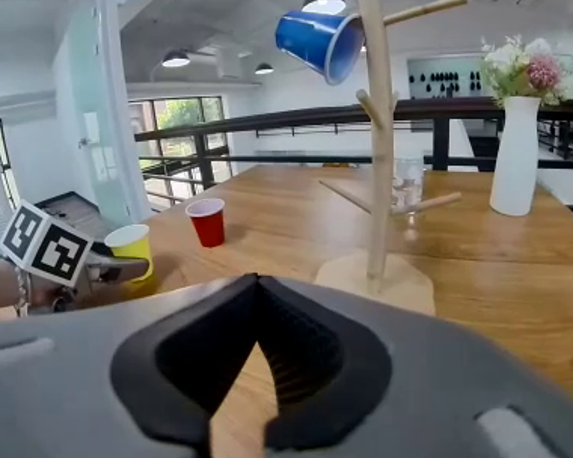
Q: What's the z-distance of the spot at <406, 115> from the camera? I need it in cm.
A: 73.7
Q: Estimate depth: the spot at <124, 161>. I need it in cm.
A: 145.1
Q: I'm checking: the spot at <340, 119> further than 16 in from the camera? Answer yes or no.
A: Yes
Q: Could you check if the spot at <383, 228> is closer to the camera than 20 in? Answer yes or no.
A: Yes
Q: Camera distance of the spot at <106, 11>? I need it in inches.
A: 33.5
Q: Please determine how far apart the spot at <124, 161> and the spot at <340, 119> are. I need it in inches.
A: 63.2
